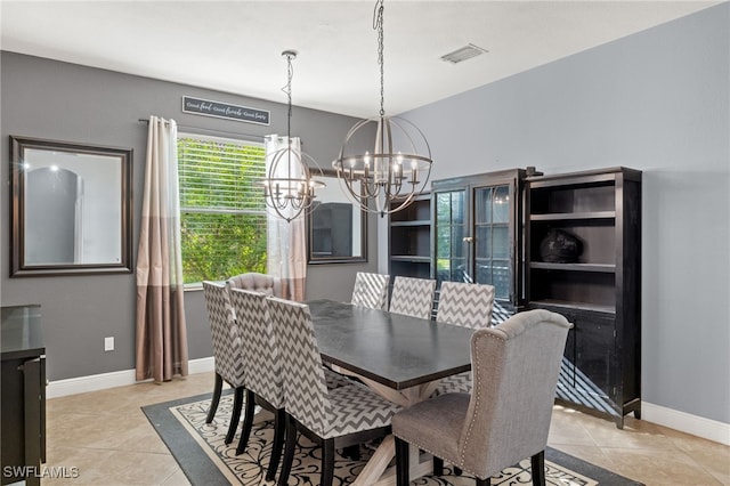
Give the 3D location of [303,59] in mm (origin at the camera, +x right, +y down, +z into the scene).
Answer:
(-509, -1528, 3877)

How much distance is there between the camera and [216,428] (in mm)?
3164

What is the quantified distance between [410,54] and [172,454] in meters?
3.34

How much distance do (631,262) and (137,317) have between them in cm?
409

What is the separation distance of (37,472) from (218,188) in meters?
3.48

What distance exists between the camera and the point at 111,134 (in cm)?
412

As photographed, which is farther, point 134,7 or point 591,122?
point 591,122

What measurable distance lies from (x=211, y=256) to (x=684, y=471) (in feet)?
13.6

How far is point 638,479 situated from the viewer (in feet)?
8.25

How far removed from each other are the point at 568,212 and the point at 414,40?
6.16ft

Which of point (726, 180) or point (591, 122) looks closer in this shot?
point (726, 180)

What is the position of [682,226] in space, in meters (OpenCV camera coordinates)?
(2.19, -0.11, 3.20)

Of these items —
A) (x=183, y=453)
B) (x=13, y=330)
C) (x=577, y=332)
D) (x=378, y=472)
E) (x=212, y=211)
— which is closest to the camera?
(x=13, y=330)

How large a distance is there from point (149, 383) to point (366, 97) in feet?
11.5

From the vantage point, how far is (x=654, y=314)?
3326 mm

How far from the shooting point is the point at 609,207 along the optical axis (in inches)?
142

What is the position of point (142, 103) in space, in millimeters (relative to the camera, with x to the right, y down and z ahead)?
(-2055, -1288, 4281)

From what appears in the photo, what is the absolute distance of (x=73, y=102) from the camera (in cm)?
395

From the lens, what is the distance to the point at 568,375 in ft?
11.5

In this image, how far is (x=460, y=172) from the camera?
16.0 ft

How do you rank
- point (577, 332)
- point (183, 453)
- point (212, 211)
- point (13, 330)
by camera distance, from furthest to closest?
point (212, 211)
point (577, 332)
point (183, 453)
point (13, 330)

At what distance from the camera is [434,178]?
5.22 metres

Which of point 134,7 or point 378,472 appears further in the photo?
point 134,7
